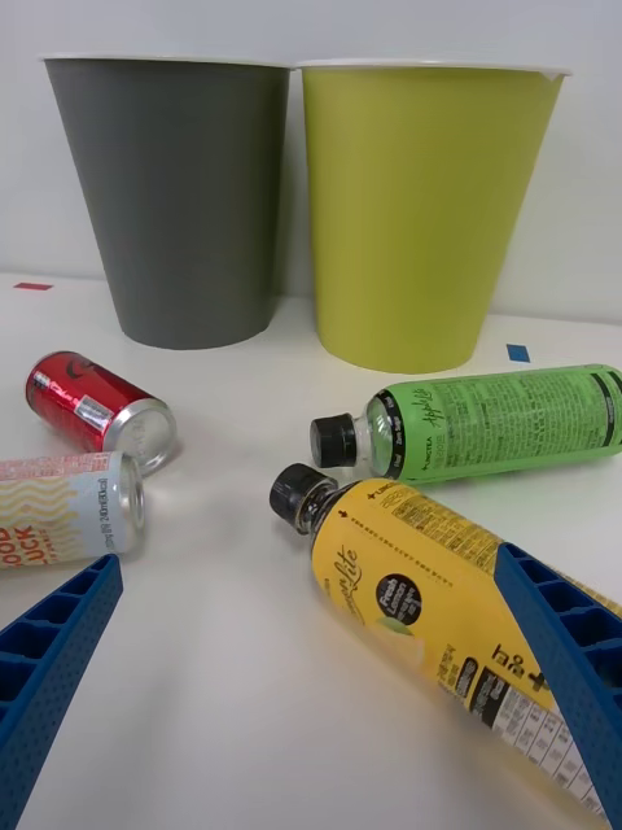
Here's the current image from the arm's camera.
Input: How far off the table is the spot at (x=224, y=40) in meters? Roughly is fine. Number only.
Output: 0.25
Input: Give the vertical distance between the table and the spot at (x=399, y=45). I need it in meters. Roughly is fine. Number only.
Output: 0.25
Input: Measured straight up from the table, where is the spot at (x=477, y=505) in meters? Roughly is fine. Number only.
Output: 0.00
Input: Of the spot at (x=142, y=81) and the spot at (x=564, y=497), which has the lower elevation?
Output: spot at (x=564, y=497)
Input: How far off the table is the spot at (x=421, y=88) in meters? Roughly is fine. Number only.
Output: 0.22
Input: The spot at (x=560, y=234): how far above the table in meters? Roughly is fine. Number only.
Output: 0.09
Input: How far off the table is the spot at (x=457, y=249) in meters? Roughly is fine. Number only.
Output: 0.11
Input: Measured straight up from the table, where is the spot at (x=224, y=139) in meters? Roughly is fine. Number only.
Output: 0.18
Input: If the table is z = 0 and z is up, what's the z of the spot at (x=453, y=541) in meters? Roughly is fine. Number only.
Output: 0.06
